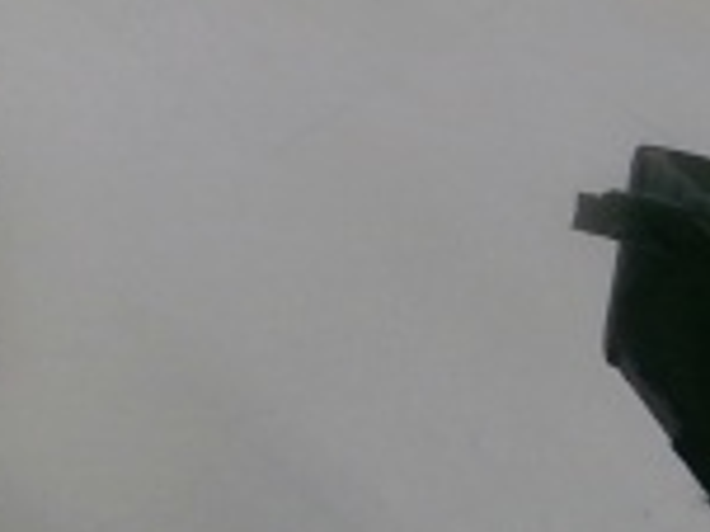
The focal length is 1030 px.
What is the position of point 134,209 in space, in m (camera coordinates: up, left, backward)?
(0.013, 0.050, -0.224)

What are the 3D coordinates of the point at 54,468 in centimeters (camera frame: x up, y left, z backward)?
(-3.5, 5.2, -17.5)

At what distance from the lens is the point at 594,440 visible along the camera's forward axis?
0.24 m

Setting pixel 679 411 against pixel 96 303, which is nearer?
pixel 679 411

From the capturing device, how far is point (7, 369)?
0.600ft

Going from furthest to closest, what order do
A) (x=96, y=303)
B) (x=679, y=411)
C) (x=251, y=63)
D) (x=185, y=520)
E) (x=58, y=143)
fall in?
(x=251, y=63) → (x=58, y=143) → (x=96, y=303) → (x=185, y=520) → (x=679, y=411)

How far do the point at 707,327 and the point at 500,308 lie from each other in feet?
0.54

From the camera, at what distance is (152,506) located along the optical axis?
0.585ft

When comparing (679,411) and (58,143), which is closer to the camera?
(679,411)

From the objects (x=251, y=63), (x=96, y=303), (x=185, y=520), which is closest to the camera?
(x=185, y=520)

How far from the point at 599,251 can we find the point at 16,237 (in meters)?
0.16

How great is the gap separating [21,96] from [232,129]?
54 millimetres

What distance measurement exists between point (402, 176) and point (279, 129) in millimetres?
35

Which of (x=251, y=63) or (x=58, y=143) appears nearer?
(x=58, y=143)

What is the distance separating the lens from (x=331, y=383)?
0.705 ft

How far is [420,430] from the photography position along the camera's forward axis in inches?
8.55

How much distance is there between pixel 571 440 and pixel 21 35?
0.16m

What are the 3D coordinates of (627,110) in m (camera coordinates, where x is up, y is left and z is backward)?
(0.053, -0.090, -0.354)

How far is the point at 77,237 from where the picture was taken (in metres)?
0.21

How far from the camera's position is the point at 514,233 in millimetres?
279

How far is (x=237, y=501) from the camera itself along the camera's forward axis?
18.6cm

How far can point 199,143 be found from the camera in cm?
24.9

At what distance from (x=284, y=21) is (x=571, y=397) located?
137 millimetres
